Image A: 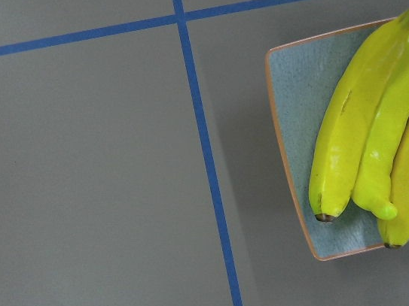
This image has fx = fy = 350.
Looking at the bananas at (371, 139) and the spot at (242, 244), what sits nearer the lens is the bananas at (371, 139).
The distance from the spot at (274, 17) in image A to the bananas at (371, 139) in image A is 6.8 inches.
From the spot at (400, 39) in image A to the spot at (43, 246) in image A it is 16.2 inches.
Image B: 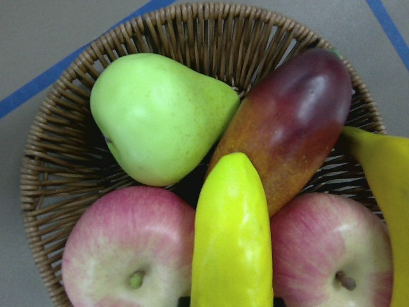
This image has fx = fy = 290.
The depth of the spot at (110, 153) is 8.4 inches.
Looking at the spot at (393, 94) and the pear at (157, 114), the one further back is the spot at (393, 94).
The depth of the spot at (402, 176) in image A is 13.0 inches.
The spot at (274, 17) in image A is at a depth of 15.8 inches.
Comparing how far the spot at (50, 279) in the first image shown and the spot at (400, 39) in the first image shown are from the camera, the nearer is the spot at (400, 39) in the first image shown.
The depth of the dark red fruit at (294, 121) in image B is 5.9 inches.
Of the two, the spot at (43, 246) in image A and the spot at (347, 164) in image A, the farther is the spot at (43, 246) in image A.
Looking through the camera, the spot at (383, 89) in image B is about 9.2 inches away.
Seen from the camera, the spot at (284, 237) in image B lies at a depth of 6.1 inches.
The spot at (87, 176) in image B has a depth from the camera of 8.0 inches.
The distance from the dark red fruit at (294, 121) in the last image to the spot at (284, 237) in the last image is 2.4 inches.
